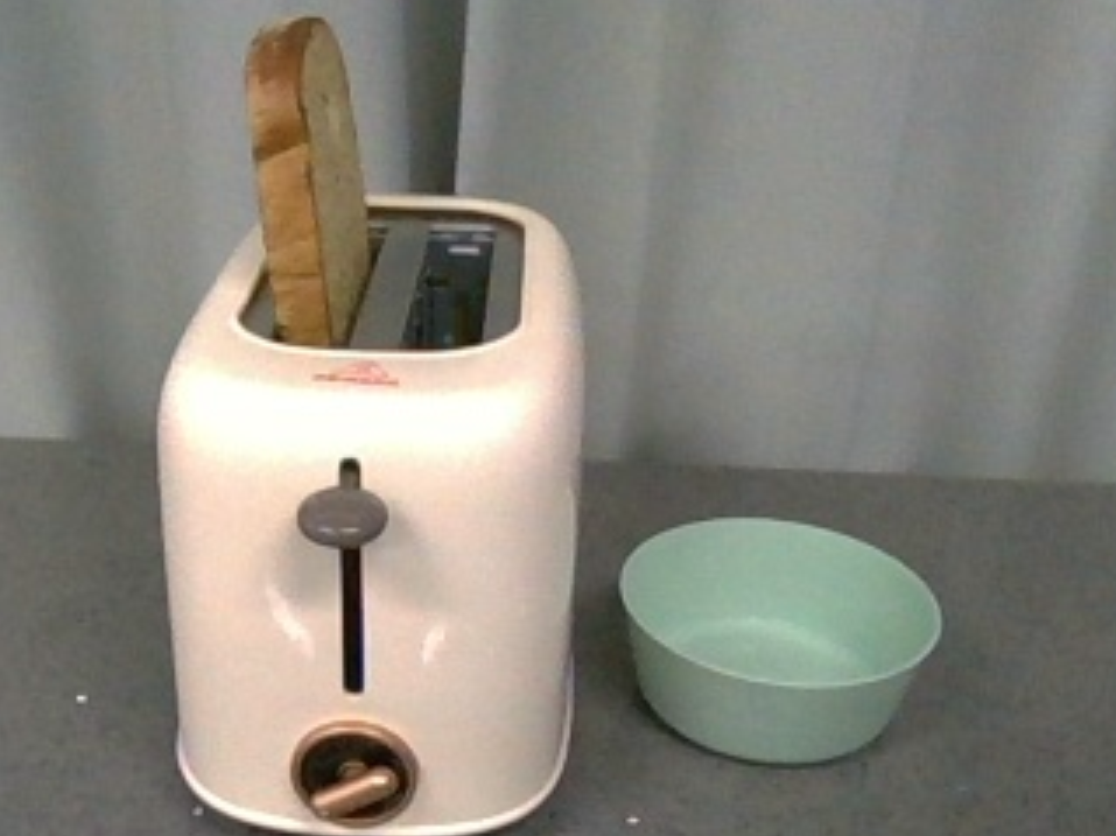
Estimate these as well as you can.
If we moved the mint-green bowl near (x=778, y=638) instead of the camera, which way sideways would it need to go to be horizontally centred in the photo?

Left

in the frame, does the mint-green bowl near (x=778, y=638) sit left or right of the toaster?

Right

Does the mint-green bowl near (x=778, y=638) span more than 15 cm in width?

No

Is the mint-green bowl near (x=778, y=638) closer to the camera or farther from it than the toaster?

Farther

To put the mint-green bowl near (x=778, y=638) at the toaster, which way in the frame must it move? Answer with up or down.

Up

